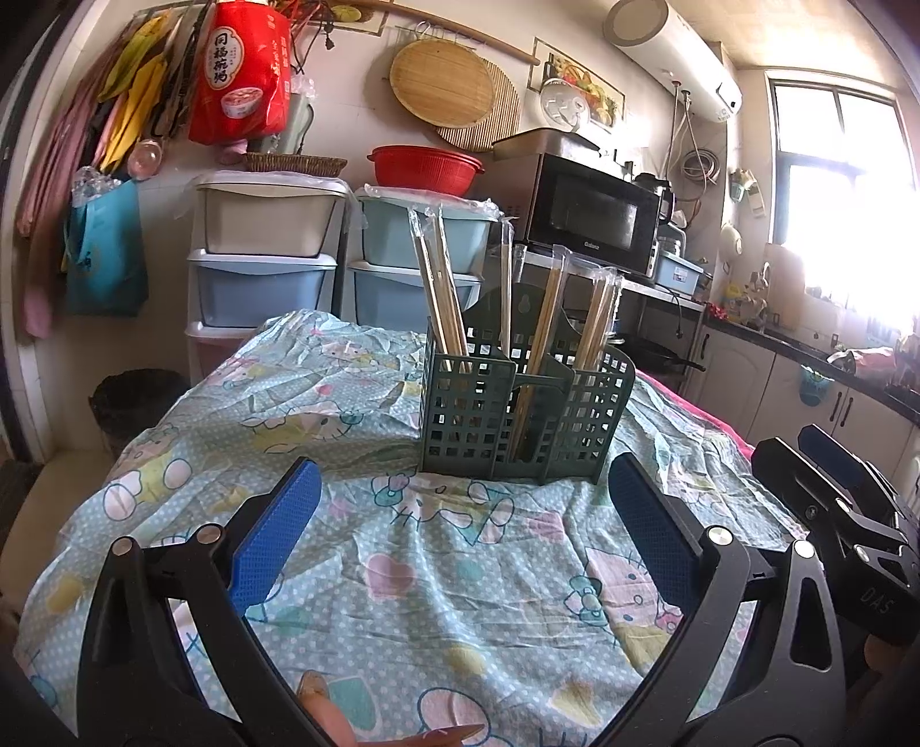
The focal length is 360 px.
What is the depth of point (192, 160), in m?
0.66
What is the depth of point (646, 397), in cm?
55.9
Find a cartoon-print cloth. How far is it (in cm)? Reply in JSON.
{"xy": [509, 608], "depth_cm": 16.7}
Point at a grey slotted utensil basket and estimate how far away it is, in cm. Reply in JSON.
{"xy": [471, 392], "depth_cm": 26.5}
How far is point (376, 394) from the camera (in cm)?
41.0
